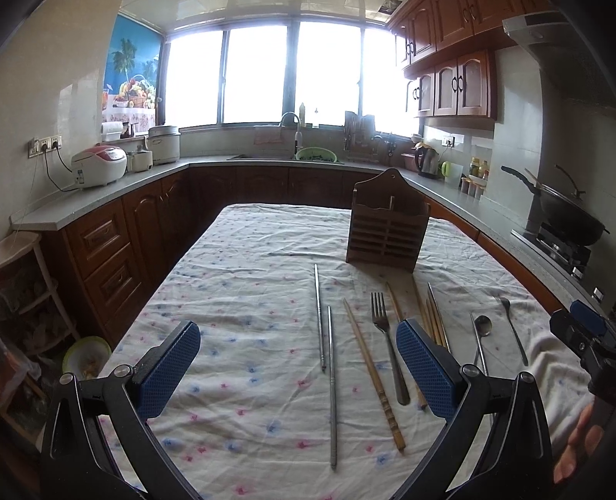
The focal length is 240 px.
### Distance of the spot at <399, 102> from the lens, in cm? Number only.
176

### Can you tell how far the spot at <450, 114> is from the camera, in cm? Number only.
105

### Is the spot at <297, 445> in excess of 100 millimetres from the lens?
yes

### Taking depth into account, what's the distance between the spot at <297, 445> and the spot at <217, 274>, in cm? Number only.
30

